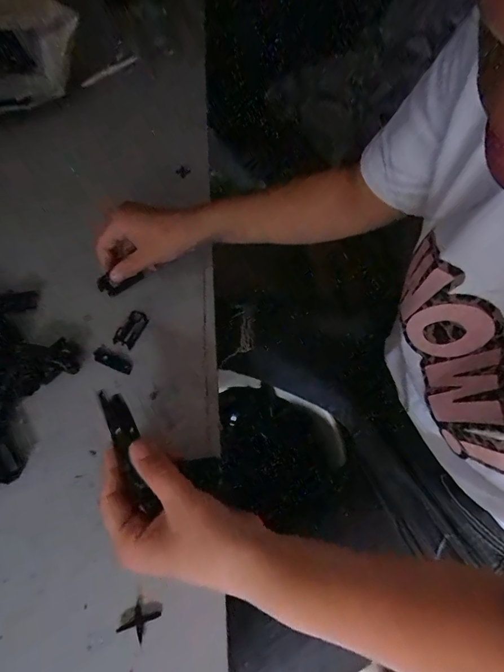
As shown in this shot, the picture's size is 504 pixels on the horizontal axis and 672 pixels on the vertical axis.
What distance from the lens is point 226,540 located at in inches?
7.98

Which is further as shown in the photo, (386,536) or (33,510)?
(386,536)

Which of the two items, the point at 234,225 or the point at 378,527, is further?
the point at 378,527

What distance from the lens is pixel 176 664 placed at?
22.8 centimetres

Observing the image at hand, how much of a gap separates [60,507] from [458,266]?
1.172 ft

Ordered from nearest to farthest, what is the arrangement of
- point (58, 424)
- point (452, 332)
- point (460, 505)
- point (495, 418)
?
1. point (495, 418)
2. point (452, 332)
3. point (58, 424)
4. point (460, 505)

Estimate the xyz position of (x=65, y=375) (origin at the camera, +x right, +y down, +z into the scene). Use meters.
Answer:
(-0.177, 0.038, 0.328)

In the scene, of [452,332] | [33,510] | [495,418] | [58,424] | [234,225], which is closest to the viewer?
[495,418]

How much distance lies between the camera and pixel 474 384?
227mm

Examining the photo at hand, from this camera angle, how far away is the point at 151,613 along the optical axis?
0.791 feet

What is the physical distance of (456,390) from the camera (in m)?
0.242

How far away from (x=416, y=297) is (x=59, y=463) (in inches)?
12.85

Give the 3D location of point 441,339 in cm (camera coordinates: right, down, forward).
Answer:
(14.4, 0.2, 26.3)

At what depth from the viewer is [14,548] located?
26.7 cm

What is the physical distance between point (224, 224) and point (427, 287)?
7.68 inches

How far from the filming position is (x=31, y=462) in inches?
11.46

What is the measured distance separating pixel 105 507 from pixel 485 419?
0.804ft

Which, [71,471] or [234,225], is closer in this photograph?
[71,471]

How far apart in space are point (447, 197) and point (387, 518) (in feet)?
1.185

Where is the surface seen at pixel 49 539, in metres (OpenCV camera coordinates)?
(-0.162, 0.162, 0.276)

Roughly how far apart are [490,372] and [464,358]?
0.106 feet

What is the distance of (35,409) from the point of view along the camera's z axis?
12.29 inches

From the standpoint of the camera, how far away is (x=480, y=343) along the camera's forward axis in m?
0.237
